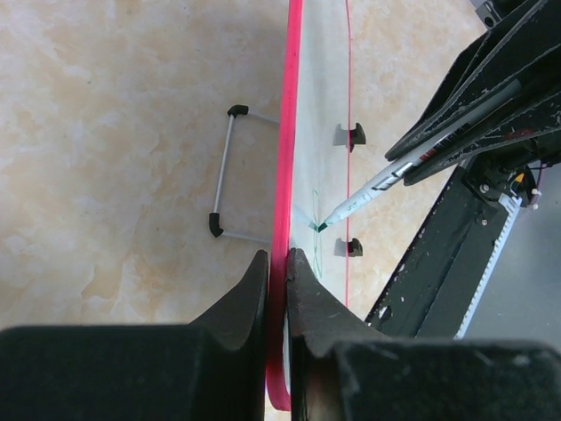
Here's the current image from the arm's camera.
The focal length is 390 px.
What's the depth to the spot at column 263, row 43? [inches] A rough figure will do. 19 in
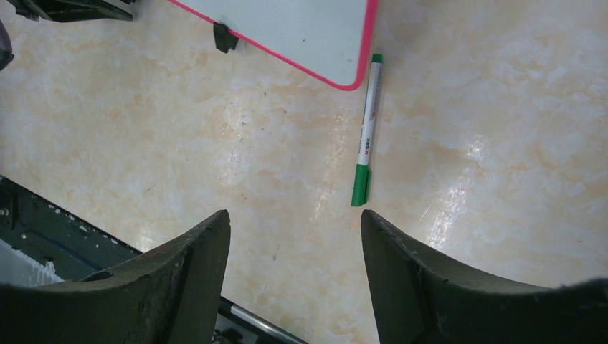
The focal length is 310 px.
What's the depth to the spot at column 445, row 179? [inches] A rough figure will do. 11 in
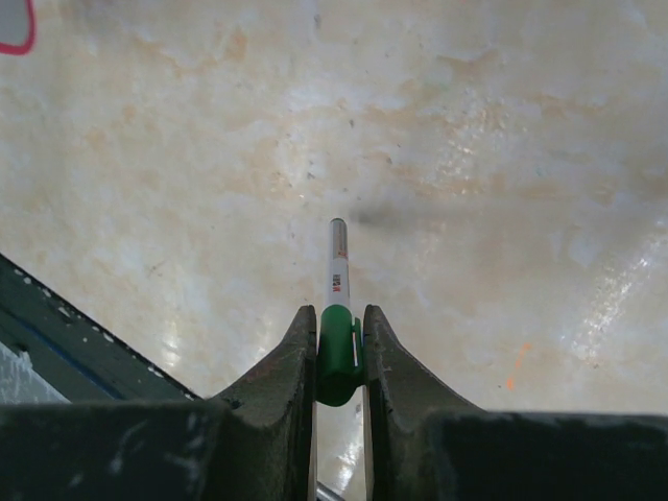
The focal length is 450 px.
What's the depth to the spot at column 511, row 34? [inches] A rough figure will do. 8 in
